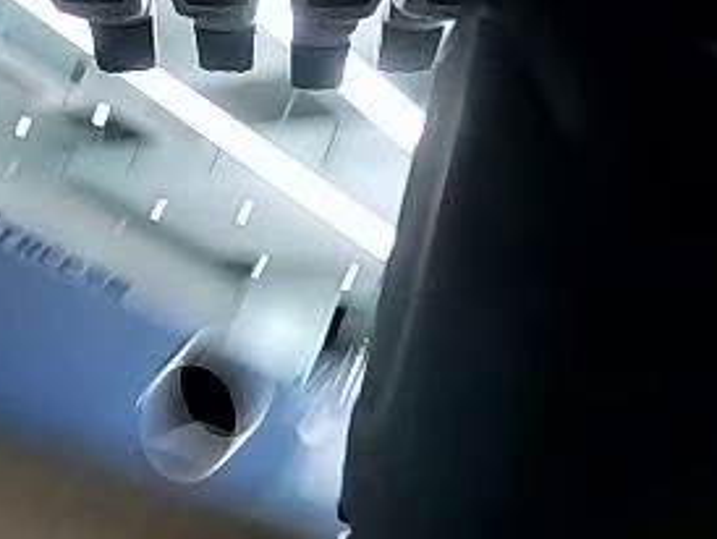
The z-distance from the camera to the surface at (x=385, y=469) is 6.5 cm.
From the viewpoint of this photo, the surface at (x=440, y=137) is 6.0 cm away.
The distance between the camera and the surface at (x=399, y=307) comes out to 6.4 cm.
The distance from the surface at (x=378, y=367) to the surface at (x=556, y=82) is 2.8 cm.
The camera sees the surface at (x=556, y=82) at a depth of 5.4 cm.
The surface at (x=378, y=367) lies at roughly 6.8 cm from the camera.
